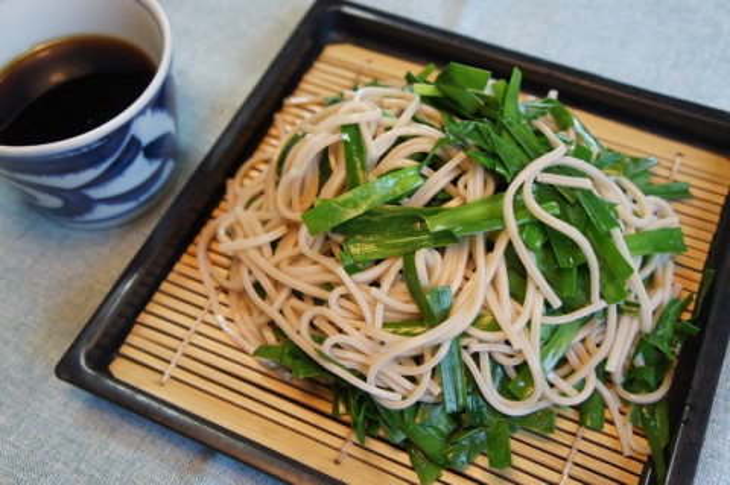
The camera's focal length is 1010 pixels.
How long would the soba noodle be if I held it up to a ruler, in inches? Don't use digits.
Seven inches.

